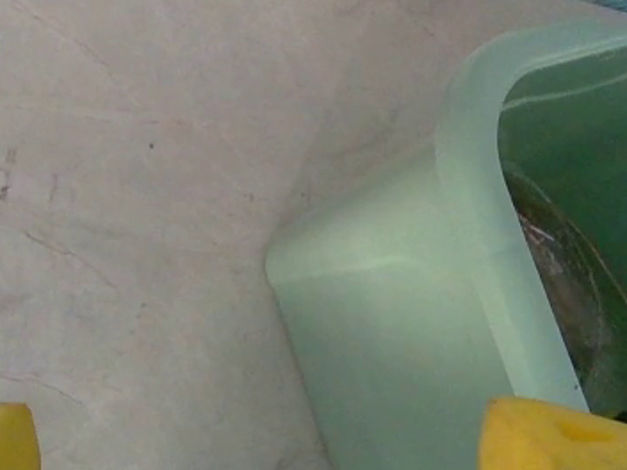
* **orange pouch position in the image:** not in the image
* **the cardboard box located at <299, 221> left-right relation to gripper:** not in view
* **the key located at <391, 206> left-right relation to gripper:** not in view
